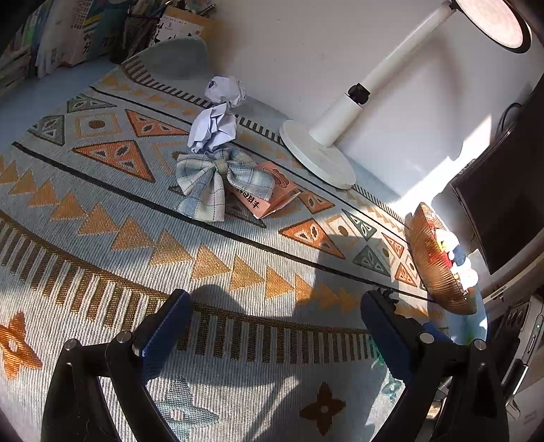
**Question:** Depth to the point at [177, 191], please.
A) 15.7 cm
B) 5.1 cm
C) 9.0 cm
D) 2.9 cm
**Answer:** A

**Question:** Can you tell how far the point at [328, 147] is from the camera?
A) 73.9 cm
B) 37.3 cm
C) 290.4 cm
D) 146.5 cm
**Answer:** B

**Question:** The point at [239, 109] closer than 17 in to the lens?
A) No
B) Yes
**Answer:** B

